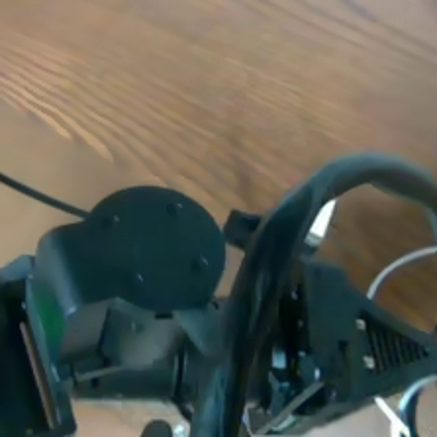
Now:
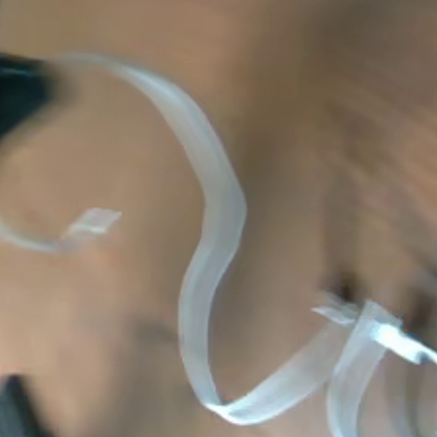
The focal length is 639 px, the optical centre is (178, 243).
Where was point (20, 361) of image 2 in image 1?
out of view
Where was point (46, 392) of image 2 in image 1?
out of view
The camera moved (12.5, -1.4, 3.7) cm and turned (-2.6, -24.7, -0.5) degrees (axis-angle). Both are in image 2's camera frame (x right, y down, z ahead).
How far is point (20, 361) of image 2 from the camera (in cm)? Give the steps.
Same point in image 1: out of view, so can't triangulate
Estimated depth: about 76.2 cm
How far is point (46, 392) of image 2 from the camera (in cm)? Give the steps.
Same point in image 1: out of view, so can't triangulate
Estimated depth: about 69.8 cm
